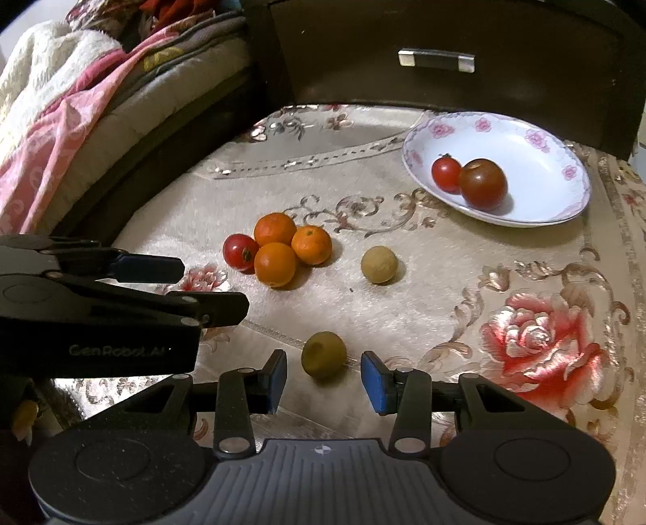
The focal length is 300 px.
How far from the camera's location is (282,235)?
23.1 cm

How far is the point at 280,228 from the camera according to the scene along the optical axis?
0.754ft

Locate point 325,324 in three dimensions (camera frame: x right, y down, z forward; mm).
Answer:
(1, 27, 201)

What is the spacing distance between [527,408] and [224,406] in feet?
0.265

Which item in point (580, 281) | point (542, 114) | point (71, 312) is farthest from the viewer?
point (542, 114)

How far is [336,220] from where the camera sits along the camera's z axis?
25.5cm

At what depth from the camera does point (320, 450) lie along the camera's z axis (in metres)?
0.055

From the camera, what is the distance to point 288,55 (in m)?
0.341

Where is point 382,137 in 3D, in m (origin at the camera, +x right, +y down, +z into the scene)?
(0.069, -0.175, 0.318)

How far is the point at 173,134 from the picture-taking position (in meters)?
0.322

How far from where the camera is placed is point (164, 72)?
26.9 cm

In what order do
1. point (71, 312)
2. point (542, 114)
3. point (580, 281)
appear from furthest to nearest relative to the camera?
point (542, 114) → point (580, 281) → point (71, 312)

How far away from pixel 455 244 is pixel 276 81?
37.9cm

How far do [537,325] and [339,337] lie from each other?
133 mm

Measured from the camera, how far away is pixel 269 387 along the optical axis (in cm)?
9.4

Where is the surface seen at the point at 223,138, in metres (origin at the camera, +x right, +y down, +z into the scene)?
(-0.148, -0.216, 0.385)

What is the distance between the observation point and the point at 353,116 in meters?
0.354

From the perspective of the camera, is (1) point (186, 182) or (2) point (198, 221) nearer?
(2) point (198, 221)

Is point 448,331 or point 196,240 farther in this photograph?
point 196,240

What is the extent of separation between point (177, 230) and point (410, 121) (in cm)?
30.4

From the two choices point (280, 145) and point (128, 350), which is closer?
point (128, 350)

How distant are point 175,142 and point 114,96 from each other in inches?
4.41

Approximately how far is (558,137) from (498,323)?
281 mm
